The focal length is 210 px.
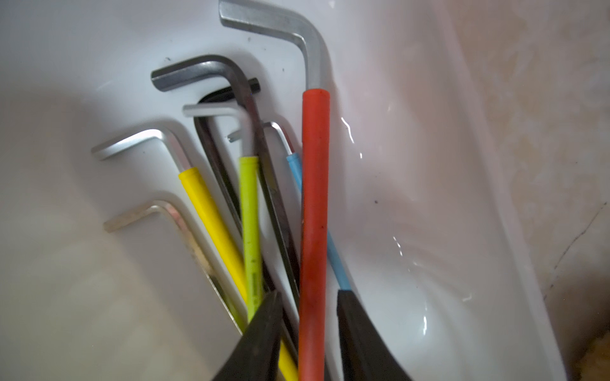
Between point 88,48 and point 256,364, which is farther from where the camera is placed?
point 88,48

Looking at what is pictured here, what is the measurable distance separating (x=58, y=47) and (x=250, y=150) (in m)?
0.09

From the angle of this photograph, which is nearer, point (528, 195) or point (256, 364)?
point (256, 364)

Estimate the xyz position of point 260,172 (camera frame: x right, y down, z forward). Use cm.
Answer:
(-2.3, -0.8, 11.0)

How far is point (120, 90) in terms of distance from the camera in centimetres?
10.0

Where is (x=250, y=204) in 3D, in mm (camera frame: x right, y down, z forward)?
(-26, 7, 102)

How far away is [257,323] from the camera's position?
0.08m

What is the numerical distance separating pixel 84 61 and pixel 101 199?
58mm

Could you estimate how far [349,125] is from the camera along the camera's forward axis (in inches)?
4.80

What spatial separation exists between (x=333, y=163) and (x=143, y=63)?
0.339ft

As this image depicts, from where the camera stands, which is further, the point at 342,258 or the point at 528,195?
the point at 528,195

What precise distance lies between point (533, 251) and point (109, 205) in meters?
0.28

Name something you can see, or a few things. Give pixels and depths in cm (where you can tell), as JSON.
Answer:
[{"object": "red-sleeved key", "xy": [315, 198], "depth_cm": 10.5}, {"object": "box", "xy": [412, 165]}]

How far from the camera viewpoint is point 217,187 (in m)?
0.12

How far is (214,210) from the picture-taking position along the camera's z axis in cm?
11.0

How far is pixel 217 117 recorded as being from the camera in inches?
4.34

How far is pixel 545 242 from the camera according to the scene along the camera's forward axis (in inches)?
6.46

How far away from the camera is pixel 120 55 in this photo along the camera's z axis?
0.10 meters
